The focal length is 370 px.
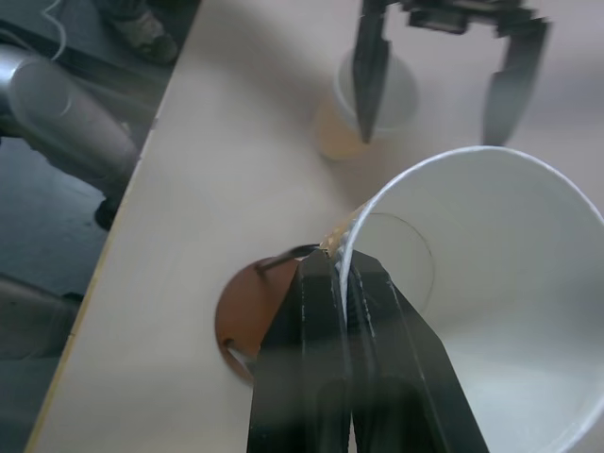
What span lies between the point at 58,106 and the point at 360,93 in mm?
329

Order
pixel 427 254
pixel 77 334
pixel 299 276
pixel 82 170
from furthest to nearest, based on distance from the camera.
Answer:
1. pixel 82 170
2. pixel 77 334
3. pixel 427 254
4. pixel 299 276

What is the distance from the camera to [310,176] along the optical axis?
0.34 m

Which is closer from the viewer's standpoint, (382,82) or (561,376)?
(561,376)

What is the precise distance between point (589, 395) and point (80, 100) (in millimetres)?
476

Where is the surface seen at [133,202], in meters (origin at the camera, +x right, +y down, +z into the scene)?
(-0.131, -0.019, 0.297)

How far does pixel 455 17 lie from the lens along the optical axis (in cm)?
19.4

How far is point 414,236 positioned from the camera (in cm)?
15.3

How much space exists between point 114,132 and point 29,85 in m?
0.11

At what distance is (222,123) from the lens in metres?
0.33

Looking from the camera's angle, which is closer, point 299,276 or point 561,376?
point 299,276

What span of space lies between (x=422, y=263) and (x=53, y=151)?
41.9cm

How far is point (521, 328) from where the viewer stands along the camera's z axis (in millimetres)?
117

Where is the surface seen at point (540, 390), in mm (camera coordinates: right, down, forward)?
(66, 45, 101)

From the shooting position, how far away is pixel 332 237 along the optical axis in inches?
3.86

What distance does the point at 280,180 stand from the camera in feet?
1.09

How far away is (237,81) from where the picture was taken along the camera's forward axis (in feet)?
1.11

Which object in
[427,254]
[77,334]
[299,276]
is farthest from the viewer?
[77,334]

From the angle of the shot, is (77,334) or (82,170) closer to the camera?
(77,334)

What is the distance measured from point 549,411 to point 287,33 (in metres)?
0.36

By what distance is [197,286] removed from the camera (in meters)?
0.30

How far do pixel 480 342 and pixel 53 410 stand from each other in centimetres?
28.0

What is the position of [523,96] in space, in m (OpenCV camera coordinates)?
(0.120, -0.069, 0.196)
